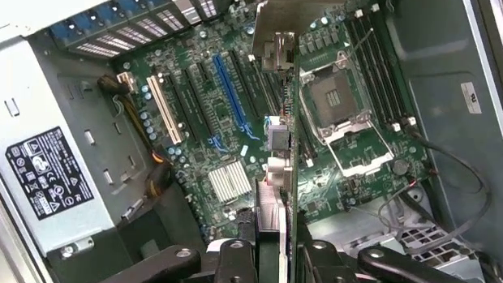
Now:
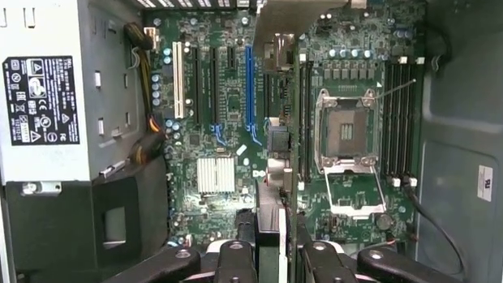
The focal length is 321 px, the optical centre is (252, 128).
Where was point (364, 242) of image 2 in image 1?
[389, 192]
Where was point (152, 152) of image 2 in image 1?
[164, 182]
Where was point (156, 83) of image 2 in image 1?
[146, 119]
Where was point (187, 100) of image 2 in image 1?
[179, 125]
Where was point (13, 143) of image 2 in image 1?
[39, 218]
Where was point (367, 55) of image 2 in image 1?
[325, 21]
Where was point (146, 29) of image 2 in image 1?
[119, 76]
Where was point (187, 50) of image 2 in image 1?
[161, 80]
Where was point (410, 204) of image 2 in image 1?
[417, 143]
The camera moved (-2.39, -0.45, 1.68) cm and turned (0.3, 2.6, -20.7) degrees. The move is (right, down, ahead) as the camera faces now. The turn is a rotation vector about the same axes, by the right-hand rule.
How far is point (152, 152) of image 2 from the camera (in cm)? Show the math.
In image 1: (164, 182)
Lens distortion: small
Without the rotation = (164, 182) rotated by (-0.3, -2.6, 20.7) degrees = (134, 147)
Parallax in x = 134 − 152 = -18 px
Pixels from centre = 134 − 252 = -118 px
Depth = (focal length × move right − pixels from centre × move ahead) ÷ parallax = (321 × (-2.39) − (-118) × 1.68) ÷ (-18) = (-767.19 − (-198.24)) ÷ (-18) = -568.95 ÷ (-18) = 31.6 cm
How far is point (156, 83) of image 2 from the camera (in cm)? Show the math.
In image 1: (146, 119)
Lens distortion: small
Without the rotation = (146, 119) rotated by (-0.3, -2.6, 20.7) degrees = (140, 80)
Parallax in x = 140 − 156 = -16 px
Pixels from centre = 140 − 252 = -112 px
Depth = (focal length × move right − pixels from centre × move ahead) ÷ parallax = (321 × (-2.39) − (-112) × 1.68) ÷ (-16) = (-767.19 − (-188.16)) ÷ (-16) = -579.03 ÷ (-16) = 36.2 cm
